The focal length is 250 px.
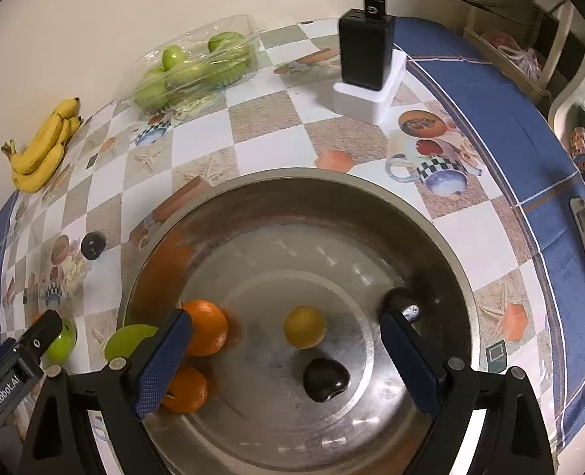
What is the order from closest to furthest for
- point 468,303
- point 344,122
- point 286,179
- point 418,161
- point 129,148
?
1. point 468,303
2. point 286,179
3. point 418,161
4. point 344,122
5. point 129,148

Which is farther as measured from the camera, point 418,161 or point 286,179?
point 418,161

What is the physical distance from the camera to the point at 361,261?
0.532 ft

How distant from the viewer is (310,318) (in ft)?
0.452

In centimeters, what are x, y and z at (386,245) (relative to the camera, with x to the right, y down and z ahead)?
(6.2, 0.5, 15.6)

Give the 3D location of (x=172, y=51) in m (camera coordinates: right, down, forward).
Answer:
(-0.167, -0.265, 0.251)

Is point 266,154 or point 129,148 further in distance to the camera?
point 129,148

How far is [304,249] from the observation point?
0.561 ft

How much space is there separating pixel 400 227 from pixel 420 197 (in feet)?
0.166

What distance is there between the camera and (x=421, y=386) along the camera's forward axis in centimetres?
6.7

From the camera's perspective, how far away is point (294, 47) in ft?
0.891

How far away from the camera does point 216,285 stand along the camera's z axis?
0.172m

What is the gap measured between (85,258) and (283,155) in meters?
0.237

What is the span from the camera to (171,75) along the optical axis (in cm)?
21.1

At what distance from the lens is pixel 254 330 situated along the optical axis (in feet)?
0.518

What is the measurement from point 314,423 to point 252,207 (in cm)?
15.4

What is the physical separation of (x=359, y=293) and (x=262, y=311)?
0.066m

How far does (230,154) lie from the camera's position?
21.3 cm

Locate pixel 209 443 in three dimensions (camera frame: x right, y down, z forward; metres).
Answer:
(-0.058, 0.148, 0.127)

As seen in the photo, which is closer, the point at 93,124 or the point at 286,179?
the point at 286,179

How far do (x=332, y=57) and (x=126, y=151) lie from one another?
278 mm

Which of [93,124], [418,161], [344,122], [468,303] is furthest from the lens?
[93,124]

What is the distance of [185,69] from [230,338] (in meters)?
0.269
